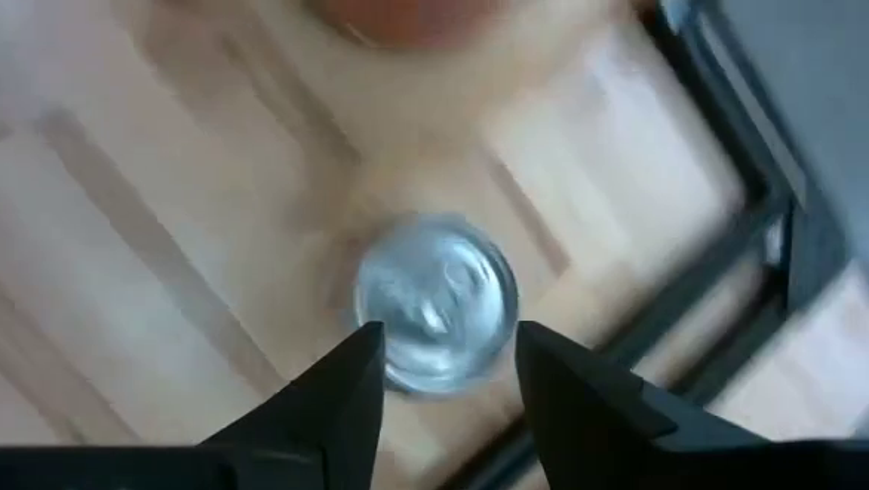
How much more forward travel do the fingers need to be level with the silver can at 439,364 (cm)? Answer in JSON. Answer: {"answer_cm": 3.0}
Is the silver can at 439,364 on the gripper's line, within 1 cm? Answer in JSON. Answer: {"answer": false}
